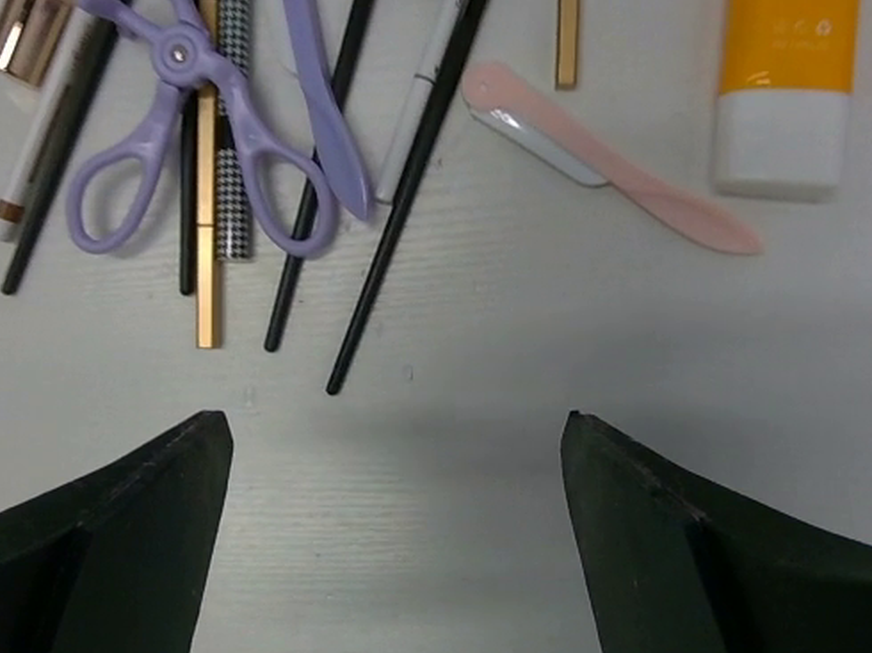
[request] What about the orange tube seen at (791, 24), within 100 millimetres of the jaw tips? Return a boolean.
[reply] false
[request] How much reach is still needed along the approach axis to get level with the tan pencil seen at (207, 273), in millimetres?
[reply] 80 millimetres
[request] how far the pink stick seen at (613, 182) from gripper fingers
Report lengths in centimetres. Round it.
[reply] 12 centimetres
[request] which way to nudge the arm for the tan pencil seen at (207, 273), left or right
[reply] left
